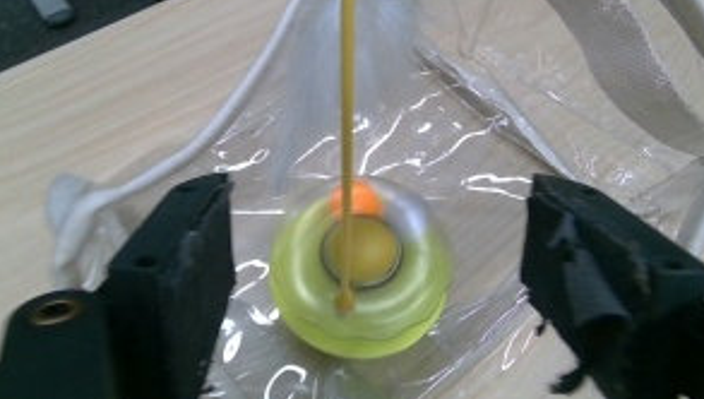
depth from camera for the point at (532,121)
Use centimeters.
35.1 cm
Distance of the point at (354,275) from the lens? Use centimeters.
23.6 cm
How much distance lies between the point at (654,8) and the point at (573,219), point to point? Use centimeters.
43.0 cm
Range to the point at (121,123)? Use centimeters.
33.9 cm
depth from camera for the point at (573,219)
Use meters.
0.089 m
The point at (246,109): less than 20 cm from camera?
no
